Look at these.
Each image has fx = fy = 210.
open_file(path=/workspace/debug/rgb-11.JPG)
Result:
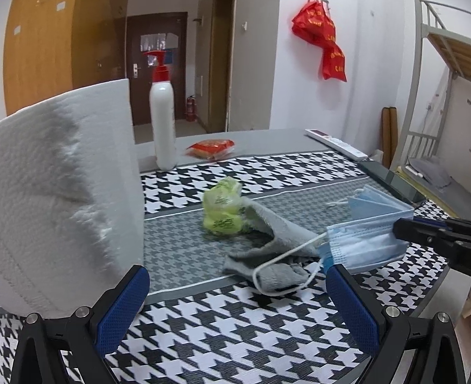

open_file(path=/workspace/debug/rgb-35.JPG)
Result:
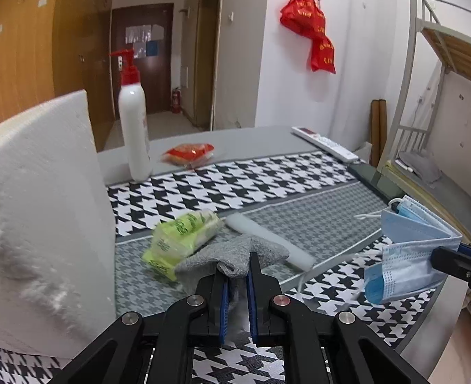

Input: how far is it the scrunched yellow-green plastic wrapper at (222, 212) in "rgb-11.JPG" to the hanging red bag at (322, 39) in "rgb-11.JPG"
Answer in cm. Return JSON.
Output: {"value_cm": 146.6}
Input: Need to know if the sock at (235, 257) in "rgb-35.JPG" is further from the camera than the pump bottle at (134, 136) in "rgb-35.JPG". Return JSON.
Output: {"value": false}
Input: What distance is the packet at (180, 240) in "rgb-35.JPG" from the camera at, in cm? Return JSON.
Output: {"value_cm": 17.2}
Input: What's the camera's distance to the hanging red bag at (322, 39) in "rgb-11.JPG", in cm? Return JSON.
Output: {"value_cm": 105.8}
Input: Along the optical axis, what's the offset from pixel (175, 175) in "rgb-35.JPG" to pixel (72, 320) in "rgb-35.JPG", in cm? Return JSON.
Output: {"value_cm": -25.9}
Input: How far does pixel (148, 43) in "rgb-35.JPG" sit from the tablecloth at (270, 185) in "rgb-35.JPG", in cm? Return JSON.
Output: {"value_cm": 372.6}
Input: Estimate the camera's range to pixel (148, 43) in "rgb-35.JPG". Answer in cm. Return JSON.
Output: {"value_cm": 267.4}
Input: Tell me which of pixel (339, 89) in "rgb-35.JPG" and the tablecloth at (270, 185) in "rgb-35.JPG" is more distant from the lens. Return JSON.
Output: {"value": "pixel (339, 89) in \"rgb-35.JPG\""}
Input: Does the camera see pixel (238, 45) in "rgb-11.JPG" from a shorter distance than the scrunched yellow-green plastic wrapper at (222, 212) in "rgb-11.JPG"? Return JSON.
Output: {"value": false}
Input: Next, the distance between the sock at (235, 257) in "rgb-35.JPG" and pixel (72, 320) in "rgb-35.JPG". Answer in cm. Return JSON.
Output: {"value_cm": 9.8}
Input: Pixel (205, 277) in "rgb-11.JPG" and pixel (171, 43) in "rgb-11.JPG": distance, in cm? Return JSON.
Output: {"value_cm": 389.8}
